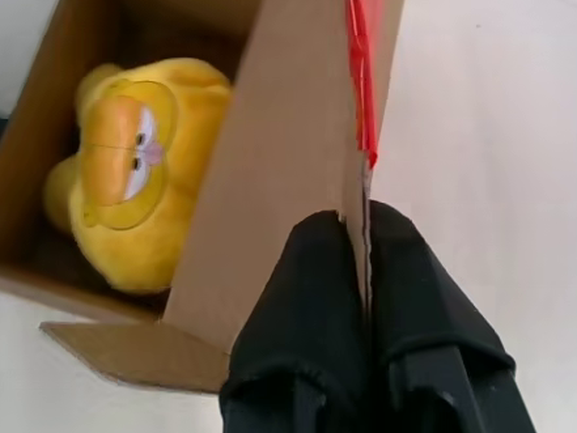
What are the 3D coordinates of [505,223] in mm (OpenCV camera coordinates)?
(111, 3, 257)

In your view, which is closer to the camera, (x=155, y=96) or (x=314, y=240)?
(x=314, y=240)

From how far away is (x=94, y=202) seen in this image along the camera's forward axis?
0.20m

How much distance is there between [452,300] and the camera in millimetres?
64

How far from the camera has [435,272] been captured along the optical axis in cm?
6.7

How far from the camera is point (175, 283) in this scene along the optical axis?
18.1 centimetres

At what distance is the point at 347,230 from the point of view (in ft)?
0.26

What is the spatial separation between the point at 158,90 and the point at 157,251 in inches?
2.54

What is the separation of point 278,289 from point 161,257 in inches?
5.66

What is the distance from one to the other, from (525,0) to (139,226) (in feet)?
0.81

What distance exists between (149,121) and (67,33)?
63 millimetres

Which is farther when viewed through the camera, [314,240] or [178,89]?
[178,89]

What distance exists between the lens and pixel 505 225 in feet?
0.84

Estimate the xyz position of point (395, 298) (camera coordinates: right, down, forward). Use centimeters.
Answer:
(1.3, 1.0, 6.4)

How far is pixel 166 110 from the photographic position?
20.7 centimetres

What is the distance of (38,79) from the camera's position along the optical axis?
0.22m

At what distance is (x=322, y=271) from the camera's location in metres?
0.07

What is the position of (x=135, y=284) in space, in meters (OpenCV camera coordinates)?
(-0.059, 0.026, 0.207)

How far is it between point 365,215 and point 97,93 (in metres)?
0.18
